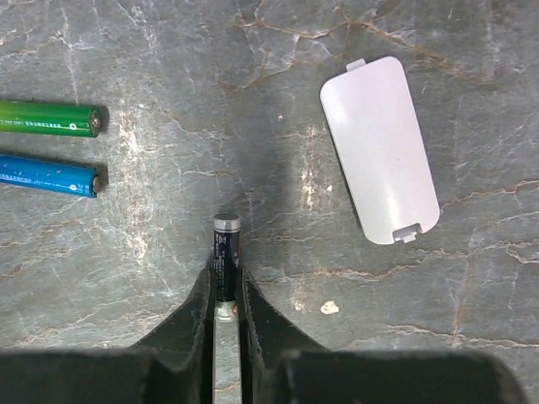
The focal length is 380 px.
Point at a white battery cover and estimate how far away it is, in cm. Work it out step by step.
Pixel: (379, 147)
Endpoints: (355, 61), (406, 242)
Size in pixels = sqrt((406 - 355)^2 + (242 - 61)^2) = 188 px
Real size: about 6.4 cm
Distance = focal length * real size / size in pixels = 380 * 6.4 / 188 = 12.9 cm
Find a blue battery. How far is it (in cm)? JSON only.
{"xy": [38, 173], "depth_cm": 13.1}
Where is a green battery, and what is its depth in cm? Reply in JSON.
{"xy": [35, 116], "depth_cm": 12.4}
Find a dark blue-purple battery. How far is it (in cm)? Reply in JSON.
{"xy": [226, 254], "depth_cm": 13.8}
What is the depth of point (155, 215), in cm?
14.5
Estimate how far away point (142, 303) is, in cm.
15.9
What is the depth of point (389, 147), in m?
0.127
